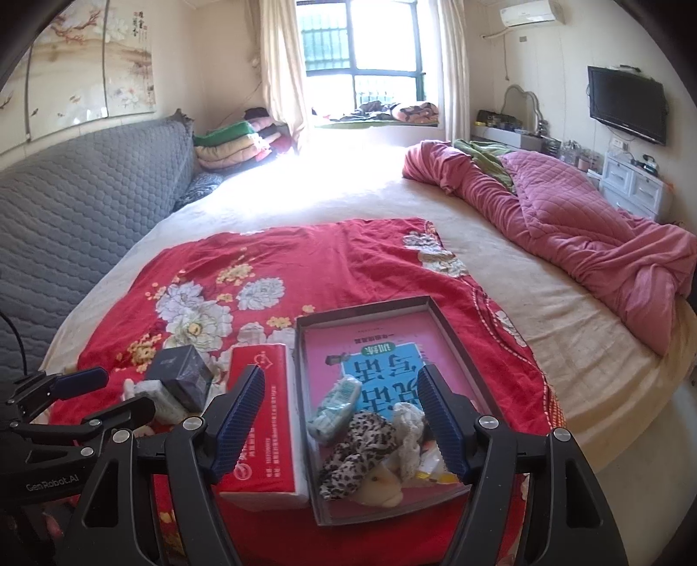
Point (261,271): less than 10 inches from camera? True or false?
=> False.
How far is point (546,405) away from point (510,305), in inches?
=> Approximately 8.6 inches.
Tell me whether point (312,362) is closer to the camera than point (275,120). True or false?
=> True.
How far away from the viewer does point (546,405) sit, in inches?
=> Approximately 10.4 inches.
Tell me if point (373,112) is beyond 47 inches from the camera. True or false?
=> True.
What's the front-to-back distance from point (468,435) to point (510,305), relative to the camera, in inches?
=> Approximately 14.3 inches.
